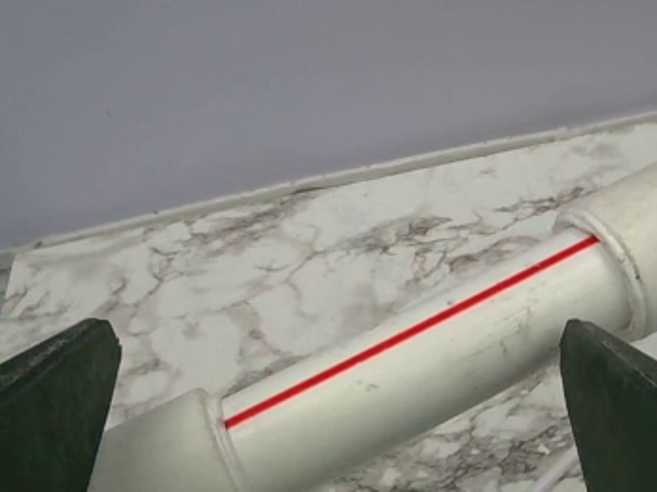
The spot at pixel <461, 248> is at a depth of 25.6 inches.
From the camera's viewpoint, the closer of the spot at pixel <341, 156> and the spot at pixel <572, 14> is the spot at pixel <572, 14>.
Of the two, the spot at pixel <156, 127> and the spot at pixel <35, 21>, the farther is the spot at pixel <156, 127>.
The Euclidean distance from the spot at pixel <572, 14> to the spot at pixel <341, 156> measures 9.8 inches.
Comparing how far the spot at pixel <188, 133> and the spot at pixel <466, 456> are from the camera, the nearer is the spot at pixel <466, 456>.
The spot at pixel <156, 127> and the spot at pixel <466, 456> are 15.6 inches apart.
